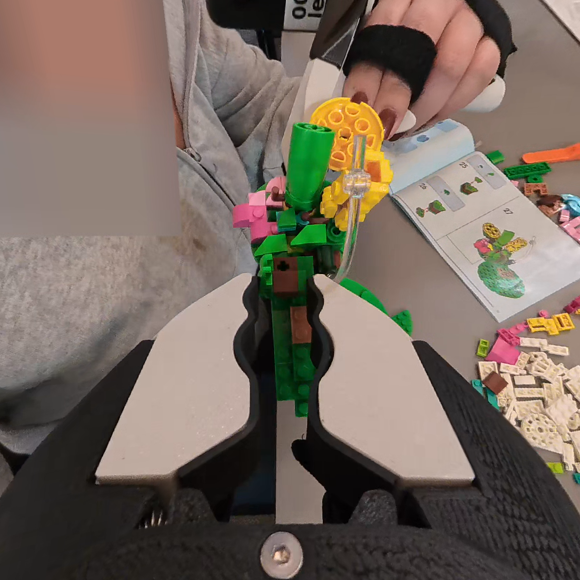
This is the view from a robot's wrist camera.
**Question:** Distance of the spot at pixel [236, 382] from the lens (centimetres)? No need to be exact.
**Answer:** 8 cm

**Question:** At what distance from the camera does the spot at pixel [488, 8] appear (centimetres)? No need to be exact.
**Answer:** 19 cm

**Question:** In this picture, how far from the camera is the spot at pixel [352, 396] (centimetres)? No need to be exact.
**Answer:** 8 cm

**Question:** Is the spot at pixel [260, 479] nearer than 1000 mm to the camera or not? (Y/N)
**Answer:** Y

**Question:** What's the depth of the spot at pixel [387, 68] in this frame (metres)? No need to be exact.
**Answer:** 0.17 m

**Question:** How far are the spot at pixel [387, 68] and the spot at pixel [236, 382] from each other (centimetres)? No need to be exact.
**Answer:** 16 cm

